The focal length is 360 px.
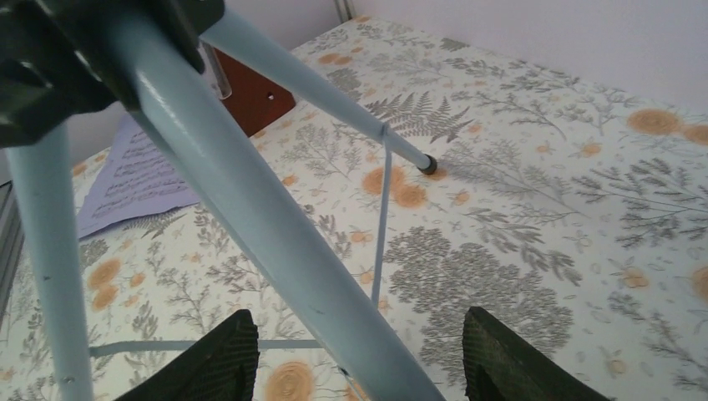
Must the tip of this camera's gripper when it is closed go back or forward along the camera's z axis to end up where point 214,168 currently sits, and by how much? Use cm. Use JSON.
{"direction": "back", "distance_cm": 2.4}

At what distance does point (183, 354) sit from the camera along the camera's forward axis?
69 millimetres

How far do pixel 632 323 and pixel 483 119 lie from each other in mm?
254

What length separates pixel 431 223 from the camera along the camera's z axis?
33.1cm

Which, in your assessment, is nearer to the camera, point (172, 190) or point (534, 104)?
point (534, 104)

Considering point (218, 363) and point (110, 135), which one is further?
point (110, 135)

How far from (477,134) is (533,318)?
217 millimetres

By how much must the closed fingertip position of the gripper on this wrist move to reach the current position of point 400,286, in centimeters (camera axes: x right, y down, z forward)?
(3.5, 3.4, 20.1)

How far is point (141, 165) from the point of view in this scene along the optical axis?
0.569 m

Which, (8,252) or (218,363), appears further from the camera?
(8,252)

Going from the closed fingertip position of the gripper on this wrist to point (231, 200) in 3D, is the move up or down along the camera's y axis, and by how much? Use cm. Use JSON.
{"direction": "up", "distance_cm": 3.5}

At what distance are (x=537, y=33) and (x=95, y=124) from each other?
75.6 centimetres

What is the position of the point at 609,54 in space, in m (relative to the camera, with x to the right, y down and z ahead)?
(0.268, -0.157, 0.374)

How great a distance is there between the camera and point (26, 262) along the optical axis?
47.4 centimetres

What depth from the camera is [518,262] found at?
0.922ft

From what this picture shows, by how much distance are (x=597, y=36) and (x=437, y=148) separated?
7.94 inches

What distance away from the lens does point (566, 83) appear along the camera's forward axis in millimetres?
415

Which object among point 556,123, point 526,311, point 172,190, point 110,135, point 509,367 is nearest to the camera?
point 509,367

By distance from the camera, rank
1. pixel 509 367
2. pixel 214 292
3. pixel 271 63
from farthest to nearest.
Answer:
pixel 214 292
pixel 271 63
pixel 509 367

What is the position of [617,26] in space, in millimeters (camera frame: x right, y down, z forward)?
(261, -177, 354)

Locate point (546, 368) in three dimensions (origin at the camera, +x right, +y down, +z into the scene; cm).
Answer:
(3.3, 2.9, 6.2)

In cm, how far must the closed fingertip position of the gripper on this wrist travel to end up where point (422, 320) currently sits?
19.0

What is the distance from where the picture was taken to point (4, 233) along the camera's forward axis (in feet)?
1.782

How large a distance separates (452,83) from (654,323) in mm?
354

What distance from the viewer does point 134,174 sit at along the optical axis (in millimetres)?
558

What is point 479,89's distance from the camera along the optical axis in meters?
0.455

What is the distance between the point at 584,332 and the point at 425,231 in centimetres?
14.1
